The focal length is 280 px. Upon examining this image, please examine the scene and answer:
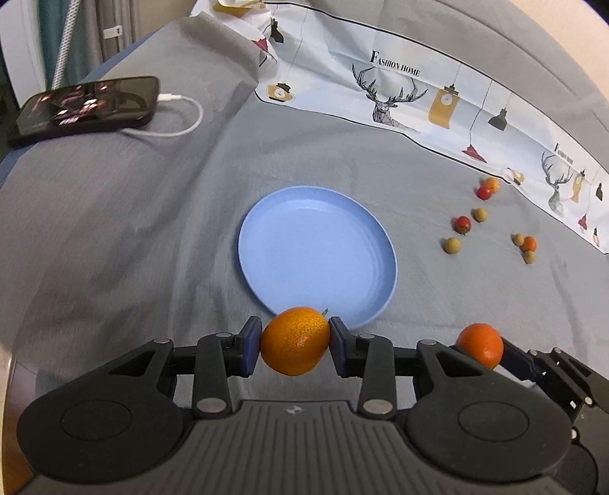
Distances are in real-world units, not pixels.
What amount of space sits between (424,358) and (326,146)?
0.429 meters

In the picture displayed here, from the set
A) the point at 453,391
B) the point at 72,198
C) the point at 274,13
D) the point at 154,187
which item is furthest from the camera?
the point at 274,13

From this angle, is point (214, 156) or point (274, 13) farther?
point (274, 13)

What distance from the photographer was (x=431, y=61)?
46.4cm

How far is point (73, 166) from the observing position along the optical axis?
0.161m

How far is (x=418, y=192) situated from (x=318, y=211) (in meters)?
0.207

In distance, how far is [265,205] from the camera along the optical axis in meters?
0.342

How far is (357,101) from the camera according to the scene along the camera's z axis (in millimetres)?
550

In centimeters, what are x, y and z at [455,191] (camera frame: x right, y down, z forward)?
(30.8, -12.1, 47.7)

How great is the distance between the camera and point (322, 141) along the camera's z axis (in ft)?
1.493

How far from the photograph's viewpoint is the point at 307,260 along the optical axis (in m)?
0.334

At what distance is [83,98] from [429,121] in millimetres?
669

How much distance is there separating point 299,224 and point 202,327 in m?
0.171

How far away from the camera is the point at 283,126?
17.91 inches

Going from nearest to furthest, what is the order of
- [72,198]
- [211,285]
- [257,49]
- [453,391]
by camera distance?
1. [453,391]
2. [72,198]
3. [211,285]
4. [257,49]

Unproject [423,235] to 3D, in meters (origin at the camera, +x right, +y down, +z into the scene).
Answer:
(0.196, -0.030, 0.405)

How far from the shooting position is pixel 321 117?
1.622 feet

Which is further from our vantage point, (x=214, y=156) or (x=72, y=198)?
(x=214, y=156)

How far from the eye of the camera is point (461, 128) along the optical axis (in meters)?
0.568

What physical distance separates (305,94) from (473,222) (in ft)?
1.385

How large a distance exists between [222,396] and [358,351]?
5.7 cm

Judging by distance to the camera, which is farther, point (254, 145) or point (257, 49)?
point (254, 145)

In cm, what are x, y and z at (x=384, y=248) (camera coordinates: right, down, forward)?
(11.2, -0.7, 35.2)
